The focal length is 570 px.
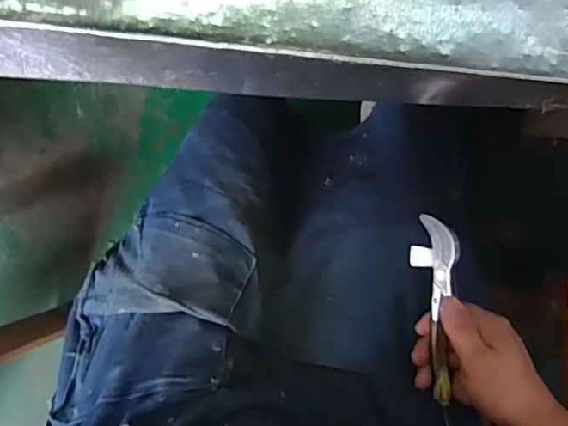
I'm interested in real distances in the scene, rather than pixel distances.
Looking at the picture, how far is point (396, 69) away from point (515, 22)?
0.09 m

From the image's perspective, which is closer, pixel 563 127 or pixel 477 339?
pixel 477 339

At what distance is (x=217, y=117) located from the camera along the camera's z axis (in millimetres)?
652

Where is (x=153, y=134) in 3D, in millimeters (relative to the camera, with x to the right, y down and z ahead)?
(-252, -153, 1114)

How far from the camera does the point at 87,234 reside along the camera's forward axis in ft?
3.66

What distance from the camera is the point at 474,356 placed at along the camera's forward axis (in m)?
0.46

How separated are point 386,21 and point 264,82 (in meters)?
0.10

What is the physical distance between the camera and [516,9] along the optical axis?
1.258 ft

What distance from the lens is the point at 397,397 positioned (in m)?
0.50

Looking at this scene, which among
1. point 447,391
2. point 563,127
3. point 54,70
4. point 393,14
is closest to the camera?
point 393,14

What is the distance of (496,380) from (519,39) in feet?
0.85

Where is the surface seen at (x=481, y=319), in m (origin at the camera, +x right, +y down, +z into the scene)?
(0.167, 0.090, 0.476)

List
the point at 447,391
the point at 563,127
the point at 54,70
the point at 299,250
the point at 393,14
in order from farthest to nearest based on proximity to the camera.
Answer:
the point at 563,127
the point at 299,250
the point at 447,391
the point at 54,70
the point at 393,14

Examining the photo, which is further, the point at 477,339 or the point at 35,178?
the point at 35,178

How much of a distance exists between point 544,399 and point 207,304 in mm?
300

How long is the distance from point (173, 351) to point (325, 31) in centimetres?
31.0

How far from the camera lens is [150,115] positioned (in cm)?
111.6

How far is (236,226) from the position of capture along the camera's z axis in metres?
0.59

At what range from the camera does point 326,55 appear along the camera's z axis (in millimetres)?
386

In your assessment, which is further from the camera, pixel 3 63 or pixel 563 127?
pixel 563 127

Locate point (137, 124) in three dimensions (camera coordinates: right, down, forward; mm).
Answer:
(-284, -173, 1120)

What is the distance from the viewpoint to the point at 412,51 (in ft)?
1.27

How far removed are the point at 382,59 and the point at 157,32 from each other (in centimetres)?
15.6
